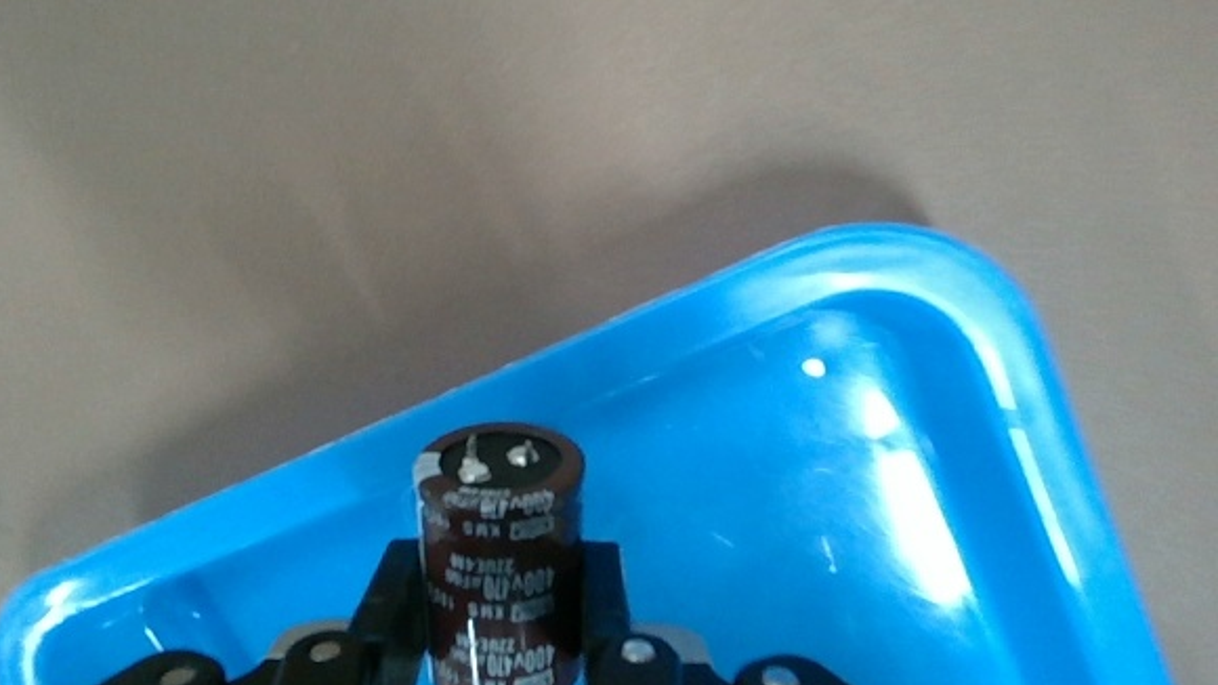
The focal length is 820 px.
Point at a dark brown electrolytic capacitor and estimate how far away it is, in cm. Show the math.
Pixel: (496, 564)
Edges: (423, 571), (580, 571)
Size in the image = 580 - 423 = 157 px
Physical size ~ 2.7 cm
Distance from the camera = focal length * physical size / size in the image = 820 * 2.7 / 157 = 14.1 cm
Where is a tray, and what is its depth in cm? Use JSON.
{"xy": [883, 490], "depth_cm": 19.9}
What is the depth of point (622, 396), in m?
0.199
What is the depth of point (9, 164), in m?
0.200
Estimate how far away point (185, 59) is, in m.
0.189
